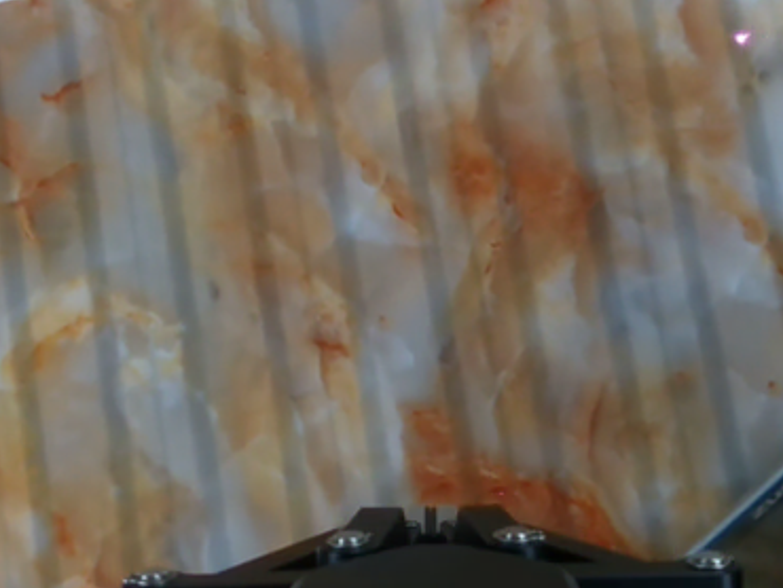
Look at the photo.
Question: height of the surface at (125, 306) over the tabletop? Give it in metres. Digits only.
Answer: 0.000

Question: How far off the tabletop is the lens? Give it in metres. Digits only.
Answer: 0.448

